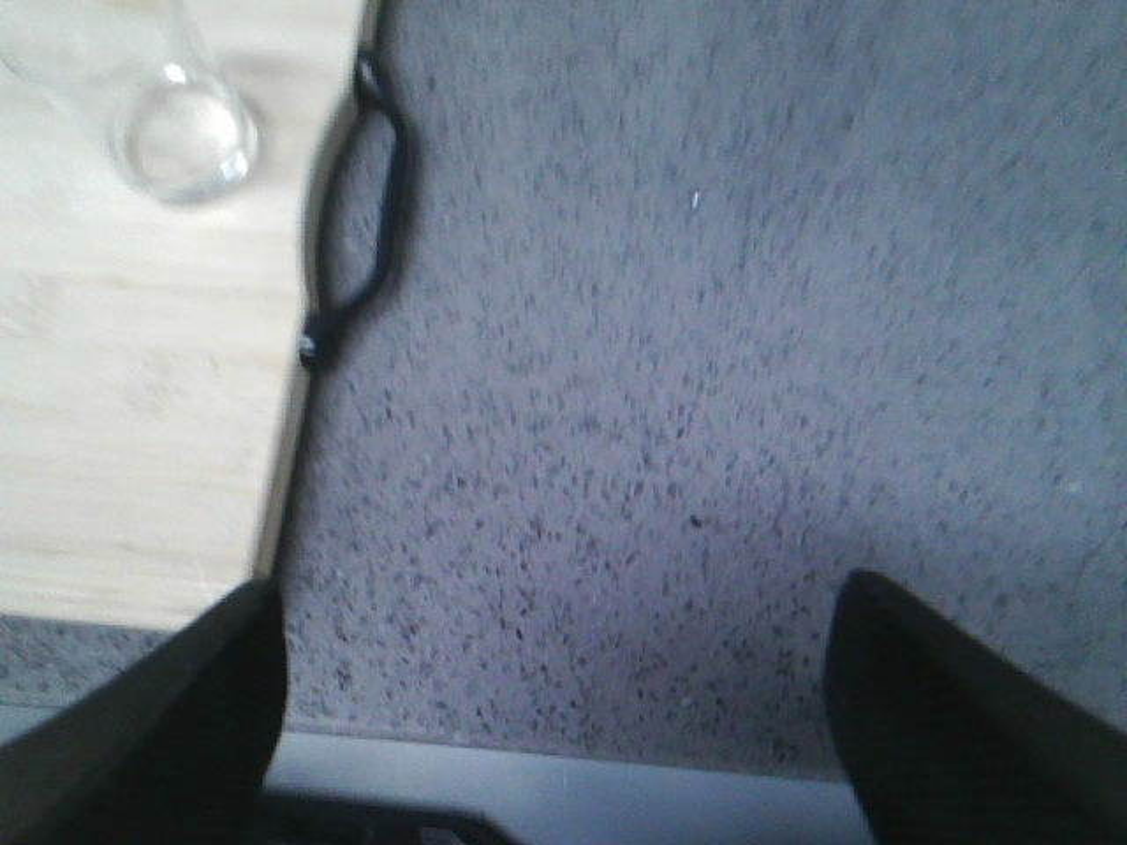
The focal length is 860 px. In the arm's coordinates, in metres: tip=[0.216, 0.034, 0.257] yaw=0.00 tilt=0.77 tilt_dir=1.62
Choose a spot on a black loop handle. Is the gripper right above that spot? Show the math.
Black loop handle: pixel (361, 194)
Where the gripper would land: (601, 710)
Gap right in the image ~ -0.074 m
Gap up in the image ~ 0.170 m
Image right, in the arm's axes = (cos(yaw), sin(yaw)) = (cos(0.00), sin(0.00)) = (1.000, 0.000)
Image up, in the arm's axes = (-sin(yaw), cos(yaw)) = (0.000, 1.000)
Move = gap right * image right + gap up * image up = -0.074 * (1.000, 0.000) + 0.170 * (0.000, 1.000) = (-0.074, 0.170) m
New position = tip + move = (0.216, 0.034) + (-0.074, 0.170) = (0.142, 0.204) m
Length of the move = sqrt((-0.074)**2 + 0.170**2) = 0.185 m
Lined up (within 0.02 m)? 0.185 >= 0.02, so no
